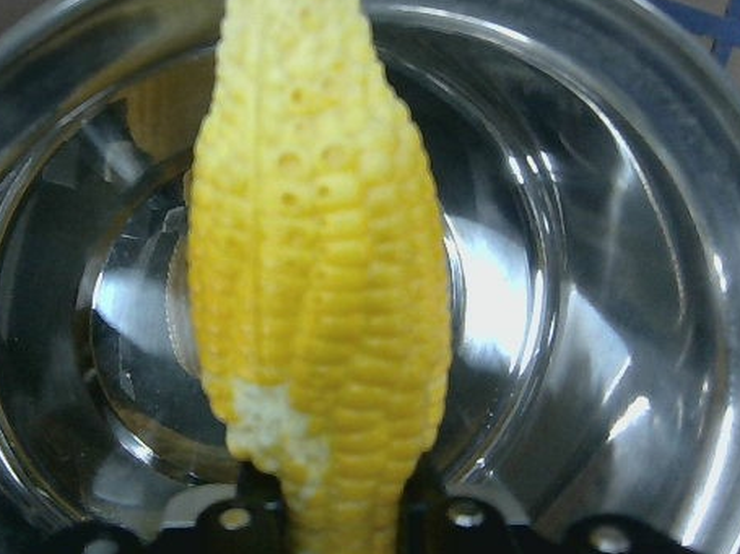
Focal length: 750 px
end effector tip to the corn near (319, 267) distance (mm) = 63
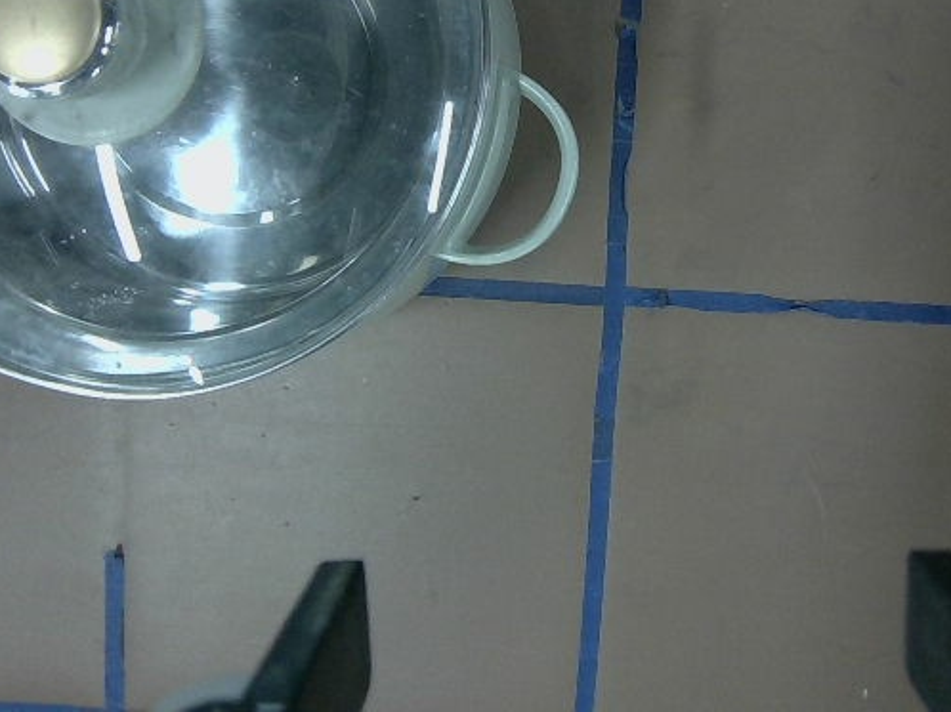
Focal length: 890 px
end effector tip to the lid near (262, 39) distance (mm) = 290
